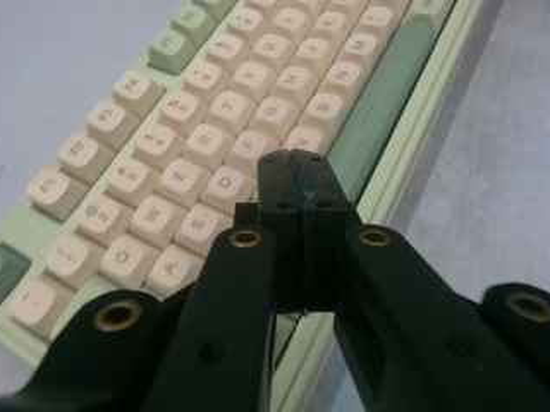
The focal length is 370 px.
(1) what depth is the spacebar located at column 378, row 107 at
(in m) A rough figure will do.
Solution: 0.15 meters.
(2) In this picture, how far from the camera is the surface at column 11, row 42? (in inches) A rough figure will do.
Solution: 11 inches.
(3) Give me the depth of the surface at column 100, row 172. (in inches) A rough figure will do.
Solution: 6 inches.
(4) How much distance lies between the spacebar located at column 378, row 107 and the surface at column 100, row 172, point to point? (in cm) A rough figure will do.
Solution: 12 centimeters.
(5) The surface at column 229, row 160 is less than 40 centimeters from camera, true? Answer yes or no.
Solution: Yes.
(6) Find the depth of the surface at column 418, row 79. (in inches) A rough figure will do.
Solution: 6 inches.
